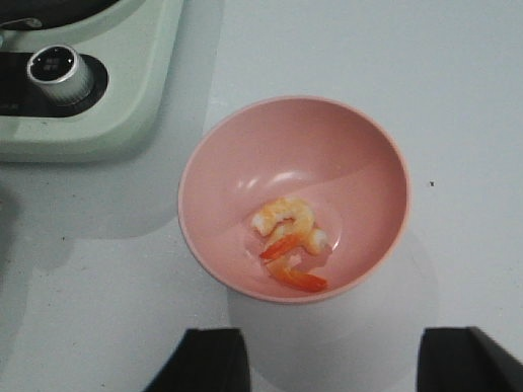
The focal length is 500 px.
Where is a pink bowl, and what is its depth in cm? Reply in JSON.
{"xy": [307, 147], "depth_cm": 33.5}
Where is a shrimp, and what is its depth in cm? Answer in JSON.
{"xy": [285, 208], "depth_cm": 33.0}
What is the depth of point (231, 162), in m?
0.320
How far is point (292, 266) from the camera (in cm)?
31.8
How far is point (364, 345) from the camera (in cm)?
31.0
